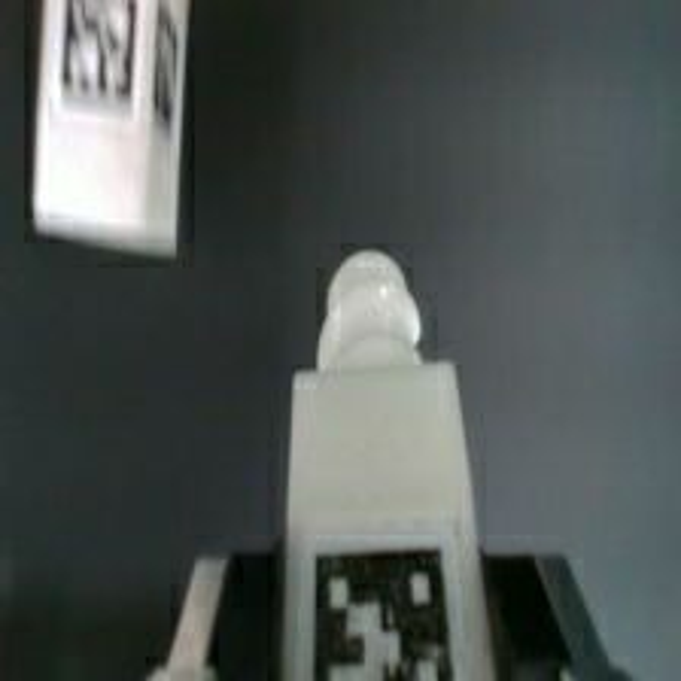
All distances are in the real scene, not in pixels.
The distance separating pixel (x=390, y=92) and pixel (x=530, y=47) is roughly 2.0 inches.
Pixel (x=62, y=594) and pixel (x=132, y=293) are 2.5 inches apart.
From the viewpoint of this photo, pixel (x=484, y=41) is 6.7 inches away.
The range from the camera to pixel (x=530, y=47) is 6.8 inches.
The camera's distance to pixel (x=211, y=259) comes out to 6.5 inches.
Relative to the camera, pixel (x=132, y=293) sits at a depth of 6.4 inches.
